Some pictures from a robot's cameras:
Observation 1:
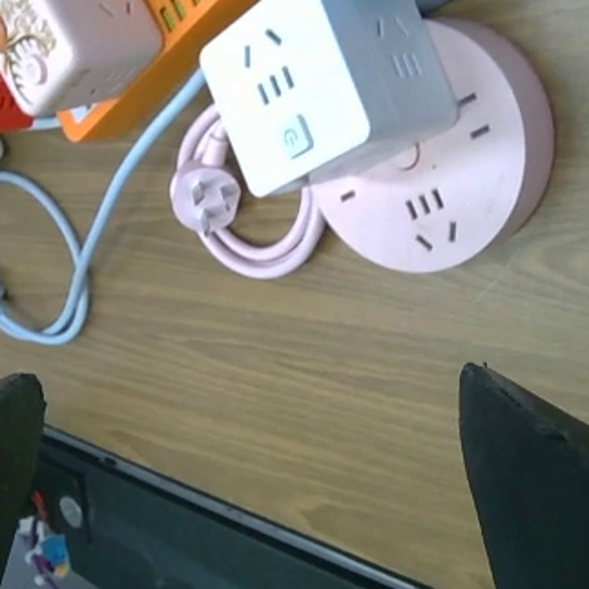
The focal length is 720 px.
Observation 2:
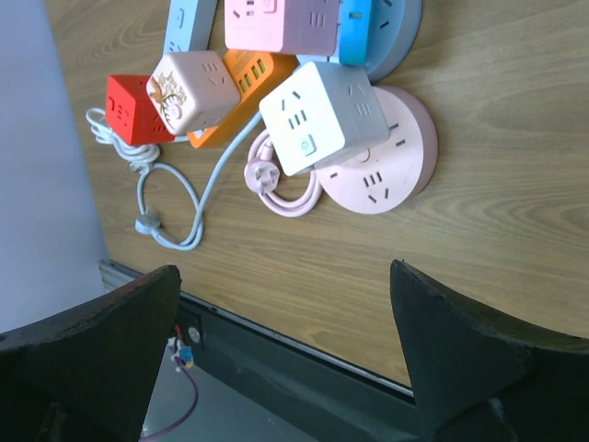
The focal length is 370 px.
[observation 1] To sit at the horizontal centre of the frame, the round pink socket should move left.
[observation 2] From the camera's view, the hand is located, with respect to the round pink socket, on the left.
